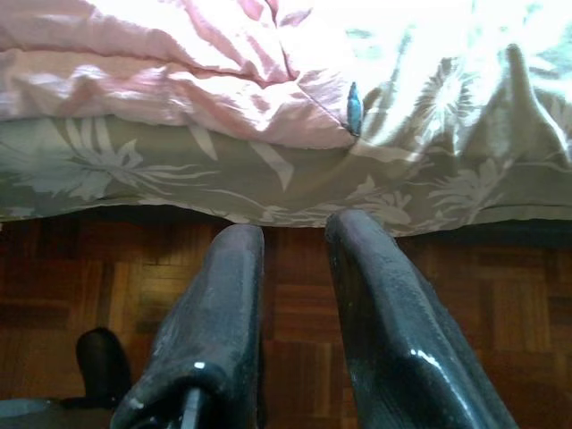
How much more distant from the viewpoint is the spot at (x=102, y=307) than the spot at (x=164, y=111) in centimeters? No need to be exact. Leave out the unit.
42
Now determine: the spot at (x=195, y=160) or the spot at (x=88, y=61), which is farther from the camera?
spot at (x=195, y=160)
What's the distance to the spot at (x=77, y=181) from the camera position in centimeters? No need to be exact. Leave out the unit.
39
Tell me how far into the scene the spot at (x=550, y=126) sits, measured from the camera. In centimeters, please. No need to be exact. Leave out the unit.
31
What depth does the camera see the spot at (x=32, y=135) at in centimeters? No need to be exact. Leave out the unit.
31
